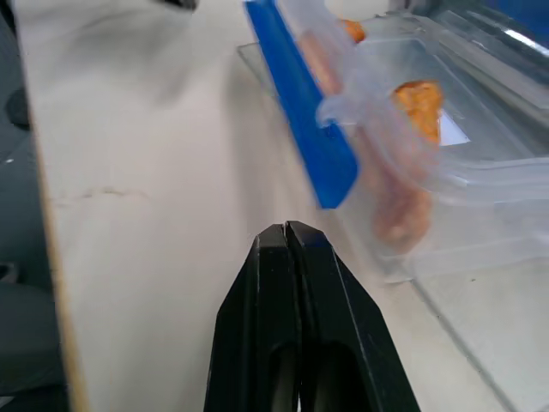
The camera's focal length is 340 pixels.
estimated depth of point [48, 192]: 18.2 cm
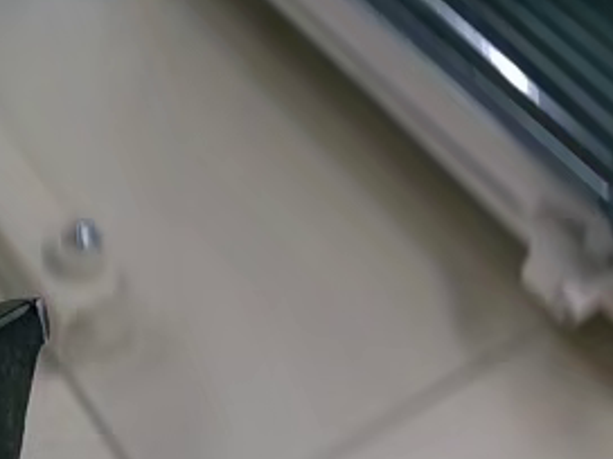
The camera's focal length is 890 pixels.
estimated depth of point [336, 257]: 27.4 cm
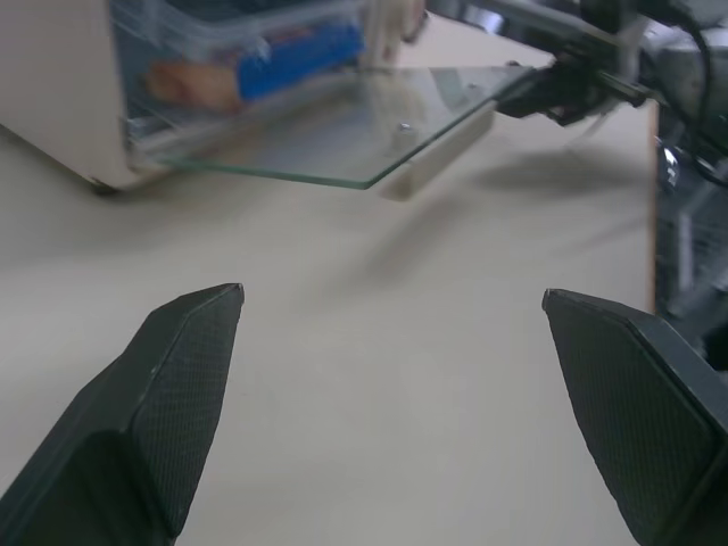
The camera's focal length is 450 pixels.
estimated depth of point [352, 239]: 25.6 cm
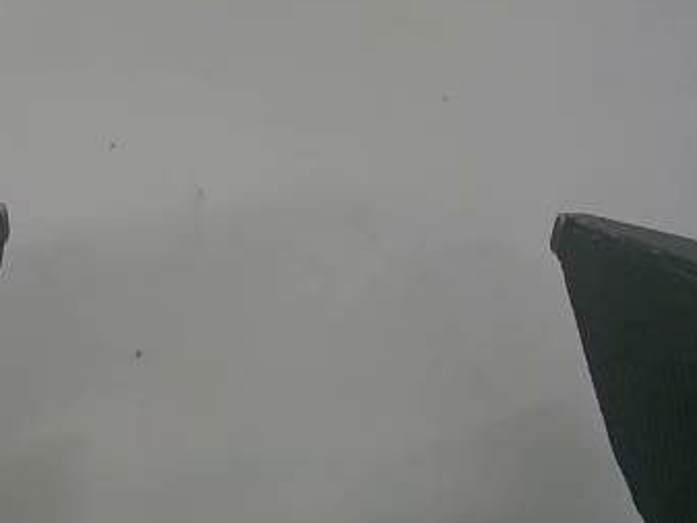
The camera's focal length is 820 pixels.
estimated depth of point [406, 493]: 11.6 cm
